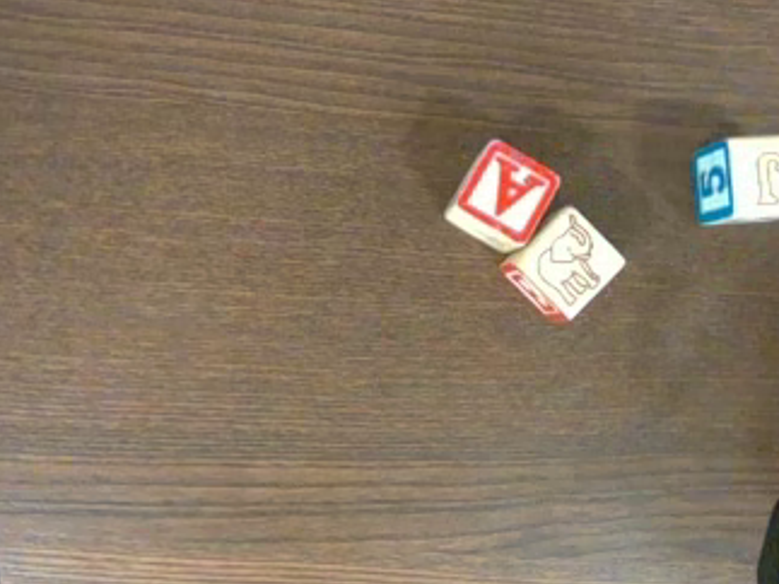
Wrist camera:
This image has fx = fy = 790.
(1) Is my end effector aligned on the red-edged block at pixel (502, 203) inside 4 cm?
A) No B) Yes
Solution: A
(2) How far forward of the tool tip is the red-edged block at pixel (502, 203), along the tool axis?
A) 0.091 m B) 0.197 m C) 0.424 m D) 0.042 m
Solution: B
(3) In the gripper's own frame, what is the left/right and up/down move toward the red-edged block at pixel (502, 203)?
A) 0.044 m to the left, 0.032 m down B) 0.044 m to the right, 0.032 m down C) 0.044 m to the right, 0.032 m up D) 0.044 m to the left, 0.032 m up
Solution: B
